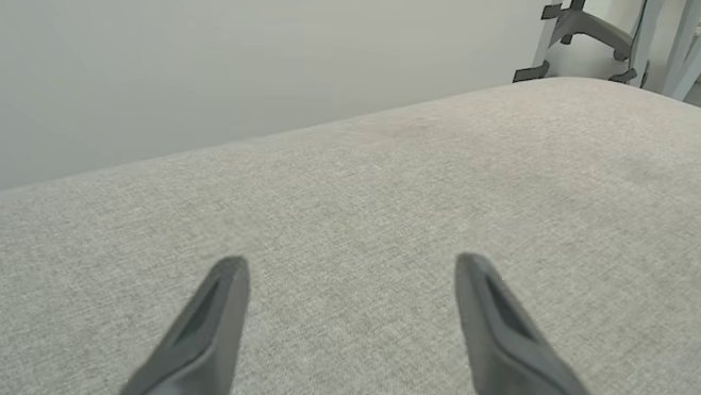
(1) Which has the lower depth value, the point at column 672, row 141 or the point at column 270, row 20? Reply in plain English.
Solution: Comparing how far the point at column 672, row 141 and the point at column 270, row 20 are from the camera, the nearer is the point at column 672, row 141.
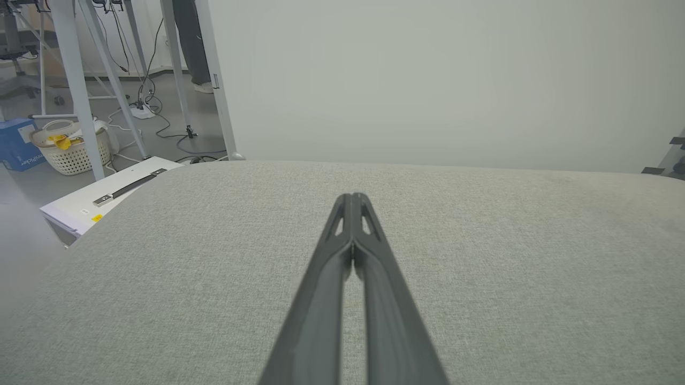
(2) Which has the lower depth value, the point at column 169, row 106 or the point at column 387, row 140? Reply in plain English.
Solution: Comparing how far the point at column 169, row 106 and the point at column 387, row 140 are from the camera, the nearer is the point at column 387, row 140.
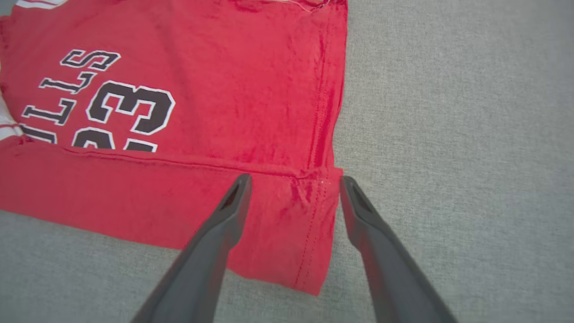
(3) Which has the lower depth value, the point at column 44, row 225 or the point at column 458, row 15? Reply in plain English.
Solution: Comparing how far the point at column 44, row 225 and the point at column 458, row 15 are from the camera, the nearer is the point at column 44, row 225.
